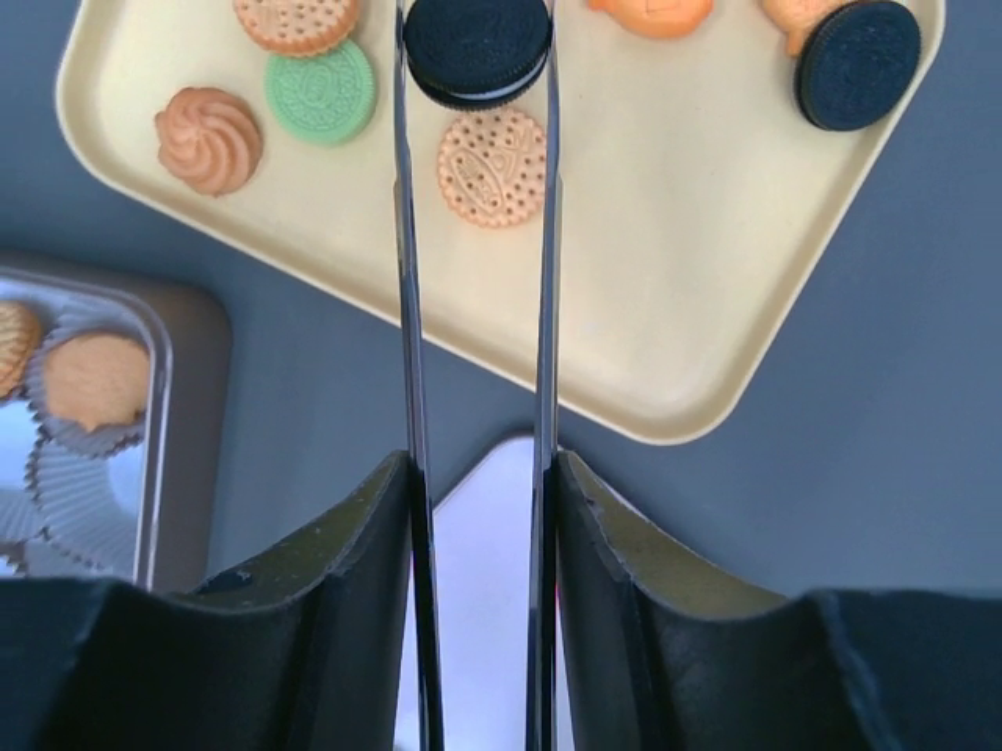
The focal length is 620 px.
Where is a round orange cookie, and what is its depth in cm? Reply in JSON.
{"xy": [492, 152], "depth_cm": 24.6}
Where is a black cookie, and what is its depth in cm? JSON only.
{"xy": [857, 63], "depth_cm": 23.3}
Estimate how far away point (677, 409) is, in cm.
27.7
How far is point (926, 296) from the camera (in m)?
0.27
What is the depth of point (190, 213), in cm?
25.4
